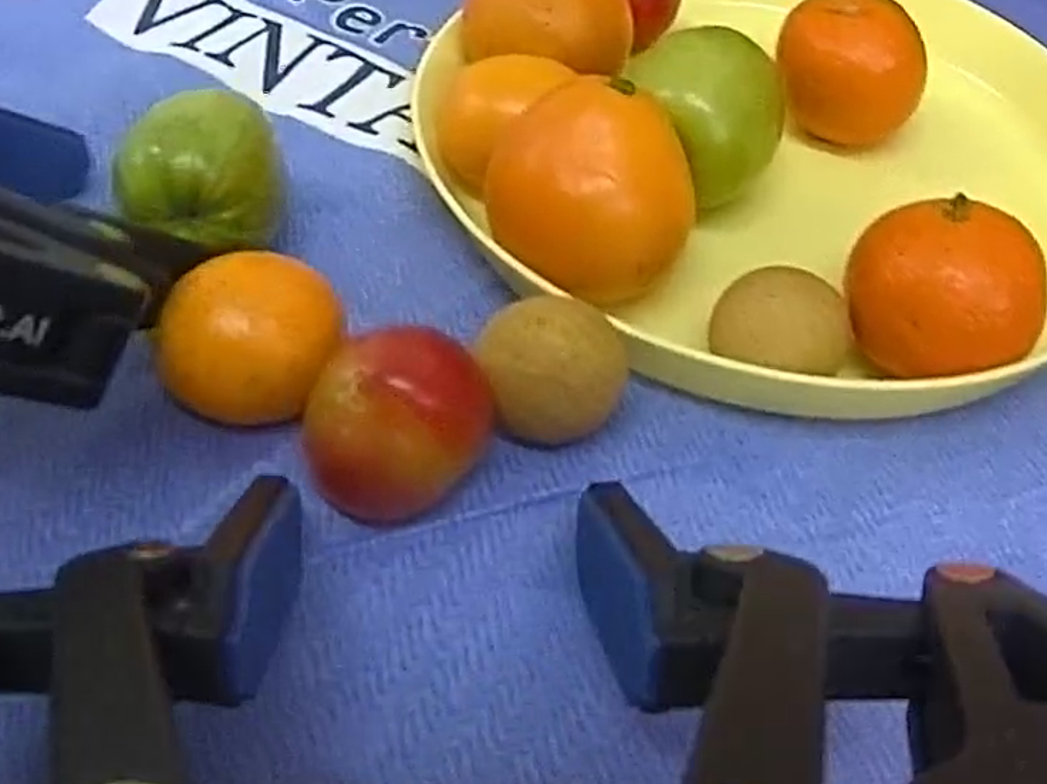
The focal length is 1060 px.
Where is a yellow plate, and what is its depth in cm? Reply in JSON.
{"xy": [1009, 124], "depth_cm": 26.3}
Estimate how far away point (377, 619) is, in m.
0.154
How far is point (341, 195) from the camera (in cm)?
24.0
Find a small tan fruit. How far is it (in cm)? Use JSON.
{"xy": [551, 355], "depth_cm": 17.6}
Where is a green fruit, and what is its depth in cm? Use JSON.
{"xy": [196, 164], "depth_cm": 20.2}
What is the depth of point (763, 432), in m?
0.187
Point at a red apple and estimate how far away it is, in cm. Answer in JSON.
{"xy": [402, 401], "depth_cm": 16.2}
